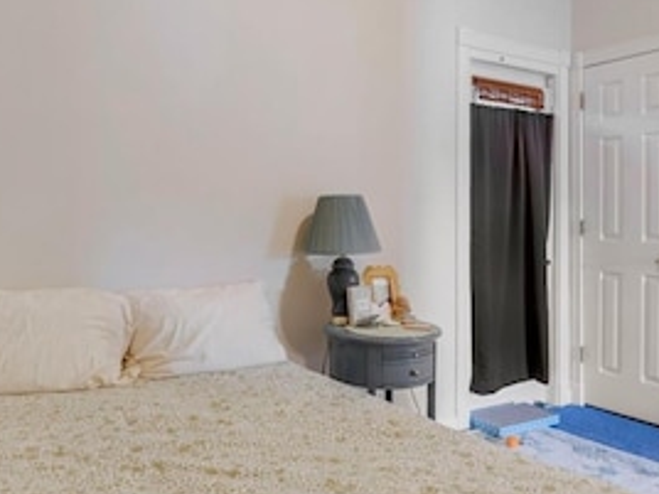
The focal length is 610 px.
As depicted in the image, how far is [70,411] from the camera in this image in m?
1.69

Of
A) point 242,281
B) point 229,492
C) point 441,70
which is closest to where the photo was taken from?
point 229,492

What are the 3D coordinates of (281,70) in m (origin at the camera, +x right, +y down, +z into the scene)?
(-0.21, -0.78, 2.68)

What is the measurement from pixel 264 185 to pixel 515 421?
1843 mm

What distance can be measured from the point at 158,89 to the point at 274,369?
1174 millimetres

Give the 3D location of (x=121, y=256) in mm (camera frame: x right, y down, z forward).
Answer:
(-788, 35, 2303)

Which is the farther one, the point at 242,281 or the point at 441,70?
the point at 441,70

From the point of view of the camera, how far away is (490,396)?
353 centimetres

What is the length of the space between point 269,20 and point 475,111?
1325 mm

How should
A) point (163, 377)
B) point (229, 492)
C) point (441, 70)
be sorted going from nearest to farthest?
point (229, 492), point (163, 377), point (441, 70)

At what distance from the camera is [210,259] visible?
2497 millimetres

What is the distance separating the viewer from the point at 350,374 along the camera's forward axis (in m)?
2.51

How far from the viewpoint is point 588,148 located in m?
3.69

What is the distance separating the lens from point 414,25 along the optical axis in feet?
10.2

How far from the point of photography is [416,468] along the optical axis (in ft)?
4.33

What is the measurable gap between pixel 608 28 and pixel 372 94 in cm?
162

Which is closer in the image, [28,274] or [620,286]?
[28,274]

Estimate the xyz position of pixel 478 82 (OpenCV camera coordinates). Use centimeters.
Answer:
(83, -93, 344)

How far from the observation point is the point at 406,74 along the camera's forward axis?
3070 mm

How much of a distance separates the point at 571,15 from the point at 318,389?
3.03 metres

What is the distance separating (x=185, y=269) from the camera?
2.44 metres

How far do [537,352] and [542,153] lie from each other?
46.5 inches
